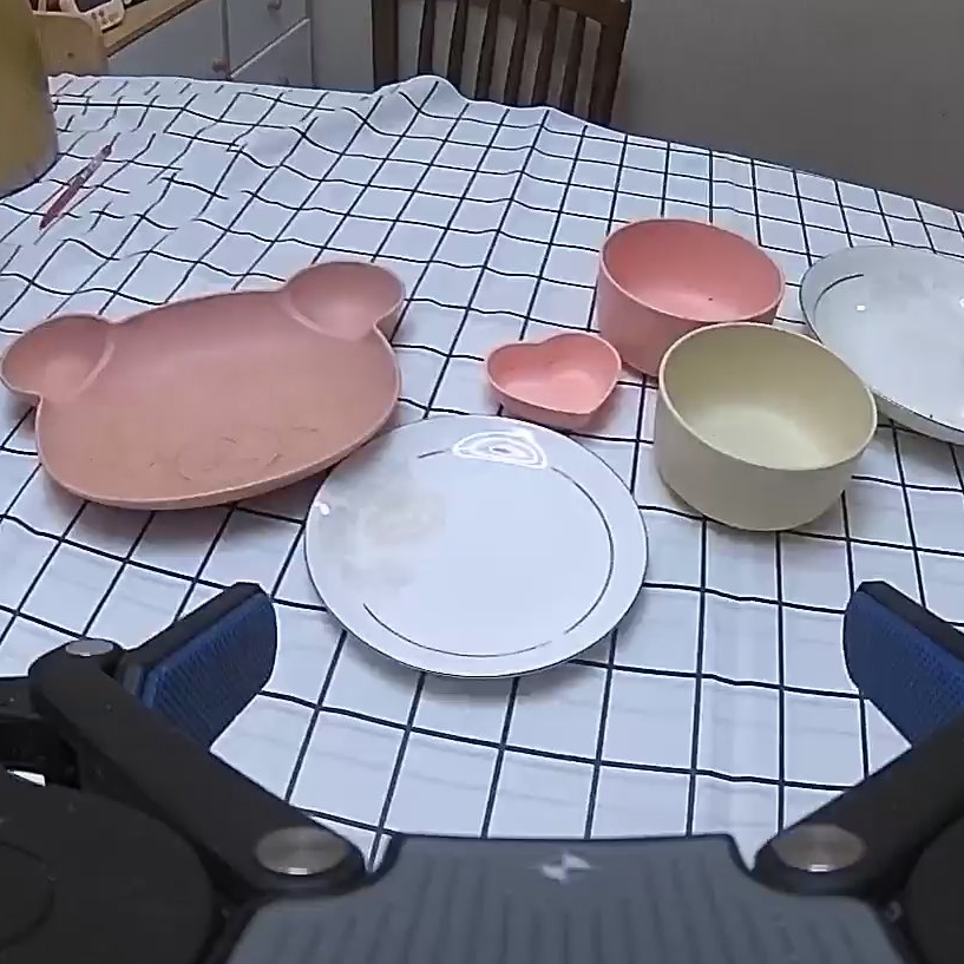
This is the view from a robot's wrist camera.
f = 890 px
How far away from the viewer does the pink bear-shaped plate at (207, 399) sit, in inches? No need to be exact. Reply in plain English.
In camera coordinates, the pink bear-shaped plate at (207, 399) has a depth of 18 in.
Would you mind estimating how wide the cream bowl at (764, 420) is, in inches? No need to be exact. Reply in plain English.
For the cream bowl at (764, 420), the width is 4 in.
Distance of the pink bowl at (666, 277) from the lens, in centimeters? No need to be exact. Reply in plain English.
Measured from the camera, the pink bowl at (666, 277) is 57 cm away.
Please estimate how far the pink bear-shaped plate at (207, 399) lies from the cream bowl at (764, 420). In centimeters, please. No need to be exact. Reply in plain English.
The straight-line distance between the pink bear-shaped plate at (207, 399) and the cream bowl at (764, 420) is 31 cm.
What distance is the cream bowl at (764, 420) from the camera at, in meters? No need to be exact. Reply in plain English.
The z-distance from the camera to the cream bowl at (764, 420) is 0.49 m.
